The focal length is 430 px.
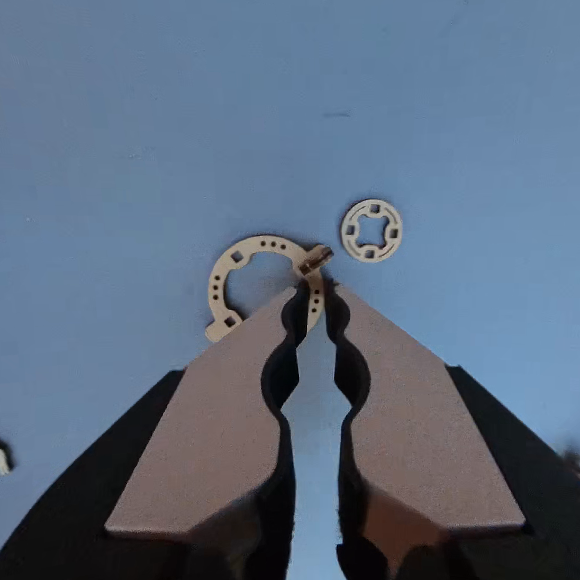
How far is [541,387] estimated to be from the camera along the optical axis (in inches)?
6.63

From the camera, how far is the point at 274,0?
0.137 m

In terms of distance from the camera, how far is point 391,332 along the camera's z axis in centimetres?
10.6

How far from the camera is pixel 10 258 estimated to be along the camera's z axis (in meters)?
0.150

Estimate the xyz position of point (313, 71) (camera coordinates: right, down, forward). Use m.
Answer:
(0.009, -0.068, 0.142)

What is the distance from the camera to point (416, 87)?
14.3 cm

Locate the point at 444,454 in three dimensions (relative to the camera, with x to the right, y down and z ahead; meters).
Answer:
(0.028, 0.030, 0.071)

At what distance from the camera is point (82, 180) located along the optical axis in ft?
0.478

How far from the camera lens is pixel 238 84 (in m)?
0.142

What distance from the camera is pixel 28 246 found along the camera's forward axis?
14.9 centimetres

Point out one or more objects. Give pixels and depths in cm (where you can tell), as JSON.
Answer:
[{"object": "horseshoe-shaped wooden ring", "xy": [240, 284]}, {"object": "table", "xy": [529, 147], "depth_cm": 14.8}]
